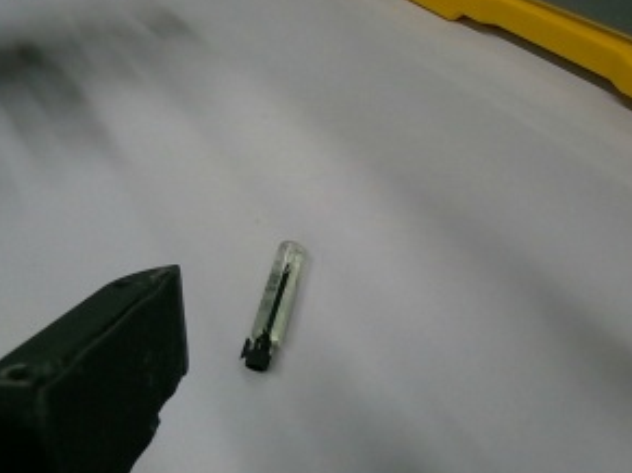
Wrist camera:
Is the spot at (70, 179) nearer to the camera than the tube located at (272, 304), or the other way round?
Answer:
The tube located at (272, 304).
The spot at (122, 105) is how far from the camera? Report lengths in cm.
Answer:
About 28.8cm.
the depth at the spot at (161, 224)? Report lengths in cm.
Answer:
About 22.2cm.
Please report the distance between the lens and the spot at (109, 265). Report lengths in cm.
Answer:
About 21.2cm.
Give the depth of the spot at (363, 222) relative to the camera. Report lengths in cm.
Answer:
About 20.2cm.
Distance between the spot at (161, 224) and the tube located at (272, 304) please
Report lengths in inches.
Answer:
About 3.0in.
